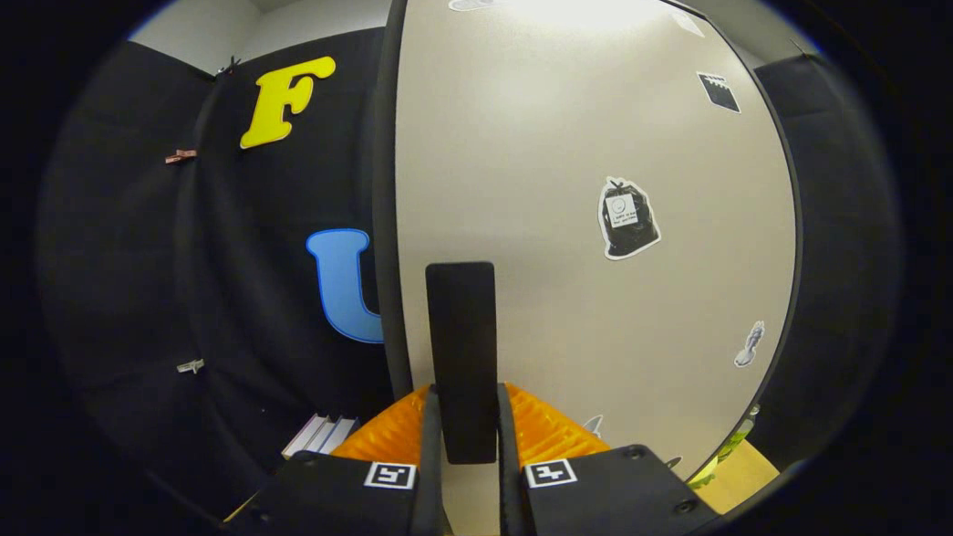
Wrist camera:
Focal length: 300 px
Q1. Please tell me whether the black door handle or the beige shoe cabinet door is farther from the camera.
A1. beige shoe cabinet door

Q2. What's the actual width across the black door handle? Measure in inches.
A2. 1.2

Q3. What is the true 3D distance from the black door handle near (x=461, y=358) to the beige shoe cabinet door near (x=592, y=194)? Measure in inches.
A3. 4.7

